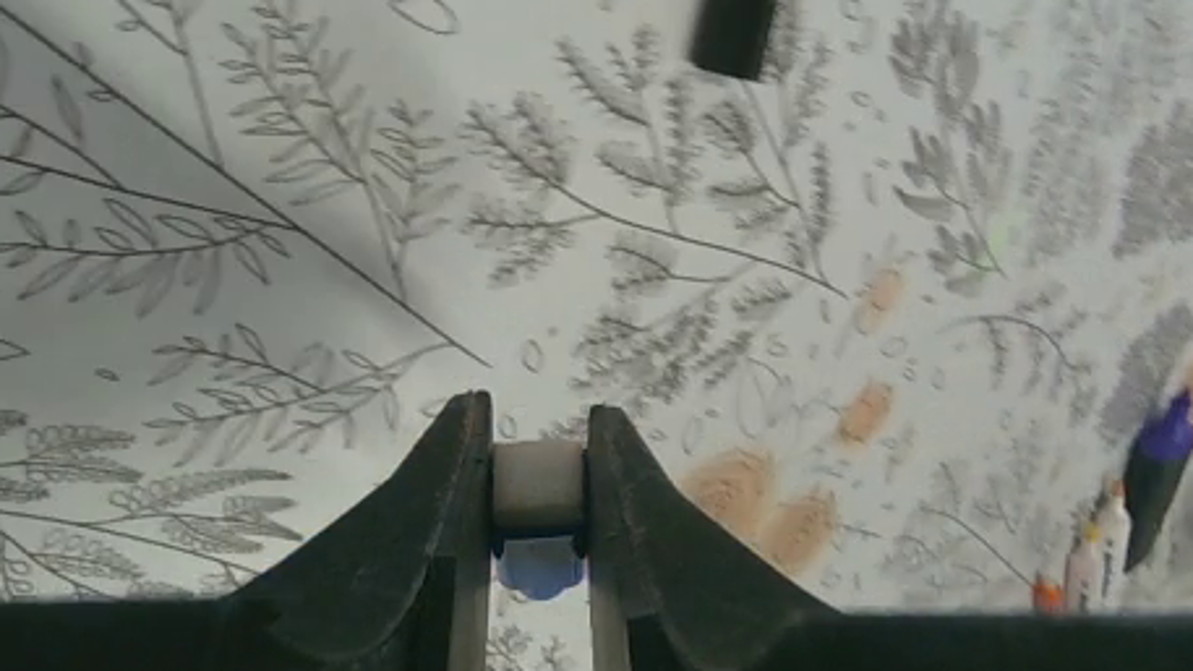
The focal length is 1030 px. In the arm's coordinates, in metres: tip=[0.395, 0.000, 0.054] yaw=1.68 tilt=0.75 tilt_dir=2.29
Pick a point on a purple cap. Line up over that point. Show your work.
Purple cap: at (1170, 437)
Spot straight below the gripper: (414, 331)
Offset right in the picture ≈ 0.318 m
Offset up in the picture ≈ -0.145 m
Picture right, in the arm's axes = (cos(yaw), sin(yaw)) = (cos(1.68), sin(1.68)) = (-0.109, 0.994)
Picture up, in the arm's axes = (-sin(yaw), cos(yaw)) = (-0.994, -0.109)
Move = offset right * picture right + offset up * picture up = 0.318 * (-0.109, 0.994) + (-0.145) * (-0.994, -0.109) = (0.109, 0.332) m
Goal = tip + move = (0.395, 0.000) + (0.109, 0.332) = (0.504, 0.332) m
Length of the move = sqrt(0.109^2 + 0.332^2) = 0.349 m
Already lined up (within 0.02 m)? 0.349 >= 0.02, so no
